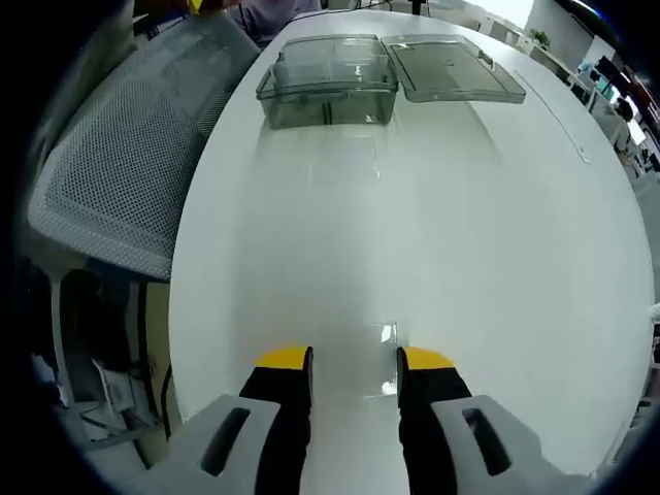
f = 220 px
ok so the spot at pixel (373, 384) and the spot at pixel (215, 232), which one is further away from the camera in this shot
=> The more distant is the spot at pixel (215, 232).
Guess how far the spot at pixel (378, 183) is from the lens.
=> The depth is 0.155 m.
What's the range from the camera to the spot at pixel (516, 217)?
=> The camera is 0.147 m from the spot at pixel (516, 217).
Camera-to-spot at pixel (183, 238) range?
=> It's about 0.146 m away.
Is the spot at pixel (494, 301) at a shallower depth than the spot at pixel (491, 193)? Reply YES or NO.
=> YES.
